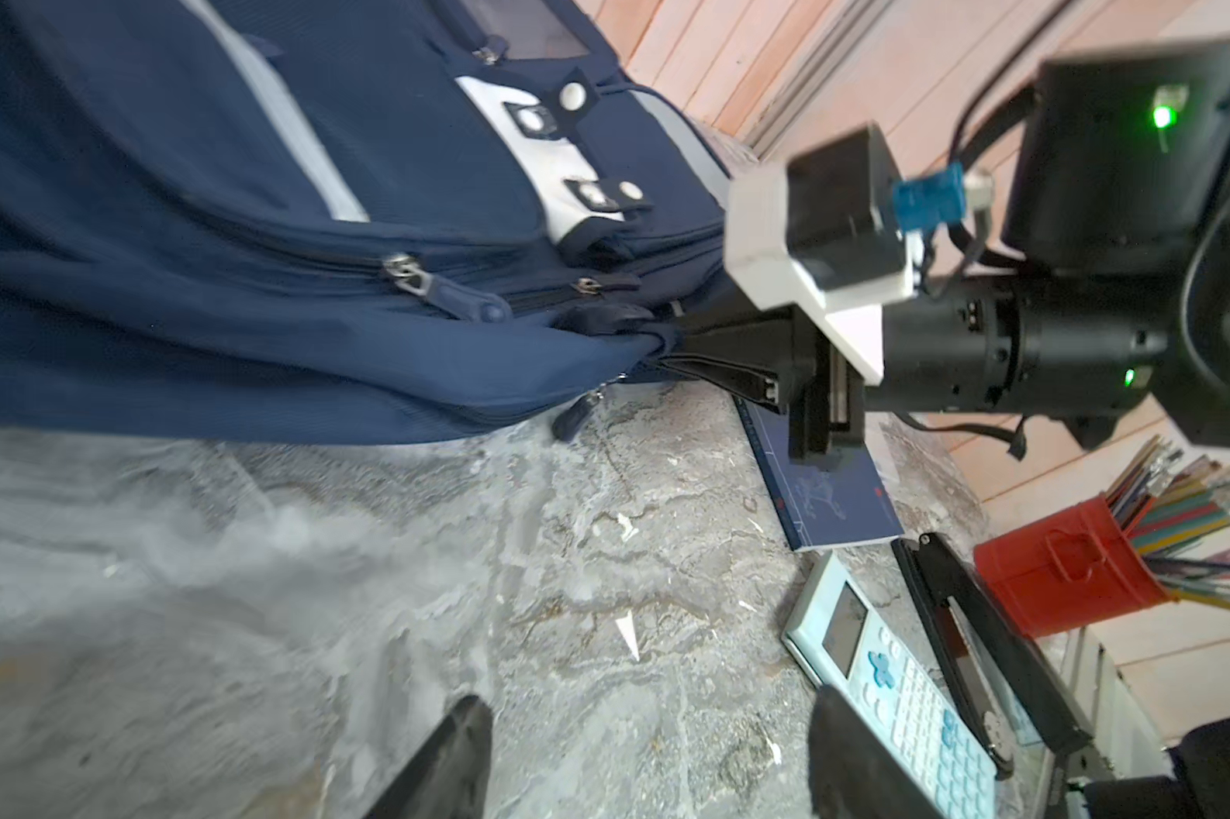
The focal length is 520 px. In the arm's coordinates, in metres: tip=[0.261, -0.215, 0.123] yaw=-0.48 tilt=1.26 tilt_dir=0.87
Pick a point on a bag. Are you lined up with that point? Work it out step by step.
Bag: at (255, 227)
Going straight down, the gripper lands at: (438, 802)
Error right in the picture ~ -0.108 m
Error up in the picture ~ 0.119 m
Picture right, in the arm's axes = (cos(yaw), sin(yaw)) = (cos(-0.48), sin(-0.48)) = (0.887, -0.462)
Picture up, in the arm's axes = (-sin(yaw), cos(yaw)) = (0.462, 0.887)
Move = error right * picture right + error up * picture up = -0.108 * (0.887, -0.462) + 0.119 * (0.462, 0.887) = (-0.041, 0.155) m
New position = tip + move = (0.261, -0.215) + (-0.041, 0.155) = (0.220, -0.060) m
Distance to move = sqrt((-0.041)**2 + 0.155**2) = 0.160 m
Lined up (within 0.02 m)? 0.160 >= 0.02, so no
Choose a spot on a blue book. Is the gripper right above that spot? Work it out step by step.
Blue book: at (834, 508)
Going straight down, the gripper lands at: (438, 802)
Error right in the picture ~ 0.239 m
Error up in the picture ~ 0.178 m
Picture right, in the arm's axes = (cos(yaw), sin(yaw)) = (cos(-0.48), sin(-0.48)) = (0.887, -0.462)
Picture up, in the arm's axes = (-sin(yaw), cos(yaw)) = (0.462, 0.887)
Move = error right * picture right + error up * picture up = 0.239 * (0.887, -0.462) + 0.178 * (0.462, 0.887) = (0.294, 0.047) m
New position = tip + move = (0.261, -0.215) + (0.294, 0.047) = (0.555, -0.168) m
Distance to move = sqrt(0.294**2 + 0.047**2) = 0.298 m
Lined up (within 0.02 m)? 0.298 >= 0.02, so no
